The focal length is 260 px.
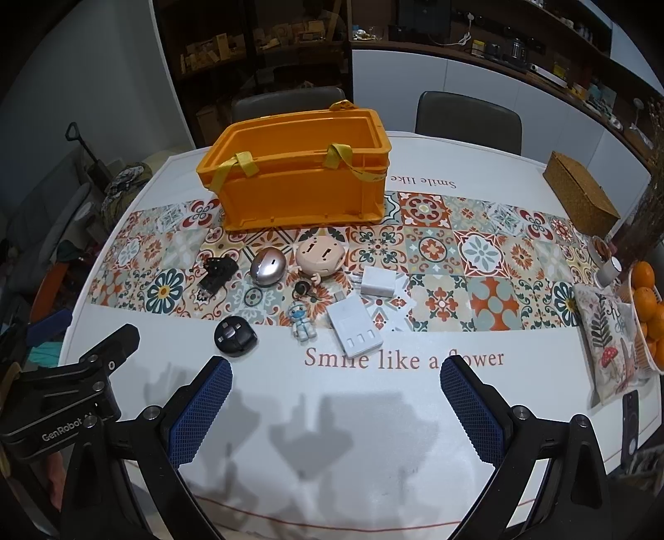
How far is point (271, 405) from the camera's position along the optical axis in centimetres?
28.6

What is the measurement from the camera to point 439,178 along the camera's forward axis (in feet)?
1.66

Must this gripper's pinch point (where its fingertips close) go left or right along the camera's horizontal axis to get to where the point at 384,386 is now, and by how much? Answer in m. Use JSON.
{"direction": "right", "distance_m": 0.058}

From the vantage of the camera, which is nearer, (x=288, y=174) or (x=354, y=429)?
(x=354, y=429)

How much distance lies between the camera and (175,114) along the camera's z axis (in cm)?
114.9

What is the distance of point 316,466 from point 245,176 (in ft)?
1.31

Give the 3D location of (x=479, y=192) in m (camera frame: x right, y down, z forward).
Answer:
(0.321, -0.208, 0.479)

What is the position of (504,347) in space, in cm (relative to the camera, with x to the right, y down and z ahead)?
(24.2, 8.8, 30.2)

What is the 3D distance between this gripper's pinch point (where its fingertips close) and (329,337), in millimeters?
204

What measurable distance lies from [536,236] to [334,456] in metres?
0.55

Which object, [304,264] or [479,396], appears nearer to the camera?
[479,396]

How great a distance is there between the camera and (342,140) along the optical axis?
1.493ft

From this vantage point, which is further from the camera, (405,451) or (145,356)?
(145,356)

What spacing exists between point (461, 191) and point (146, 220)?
29.58 inches

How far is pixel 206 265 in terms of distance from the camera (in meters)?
0.36

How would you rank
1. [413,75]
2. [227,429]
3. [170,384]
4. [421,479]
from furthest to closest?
[413,75] → [170,384] → [227,429] → [421,479]

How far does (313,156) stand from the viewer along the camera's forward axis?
314 millimetres

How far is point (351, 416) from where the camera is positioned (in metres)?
0.28

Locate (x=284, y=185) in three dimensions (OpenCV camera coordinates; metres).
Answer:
(-0.078, -0.152, 0.361)

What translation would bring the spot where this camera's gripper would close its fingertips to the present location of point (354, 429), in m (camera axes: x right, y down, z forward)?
(0.021, 0.131, 0.138)

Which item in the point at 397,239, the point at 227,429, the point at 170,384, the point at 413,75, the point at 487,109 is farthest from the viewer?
the point at 413,75

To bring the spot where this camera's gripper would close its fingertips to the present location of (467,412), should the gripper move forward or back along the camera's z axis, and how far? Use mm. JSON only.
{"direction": "back", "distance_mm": 47}

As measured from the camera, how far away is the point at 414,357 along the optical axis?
310 millimetres

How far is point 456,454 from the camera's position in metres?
0.24

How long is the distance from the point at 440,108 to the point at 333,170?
0.53 meters

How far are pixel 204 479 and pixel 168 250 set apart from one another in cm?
42.1

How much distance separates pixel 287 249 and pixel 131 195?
1269 mm
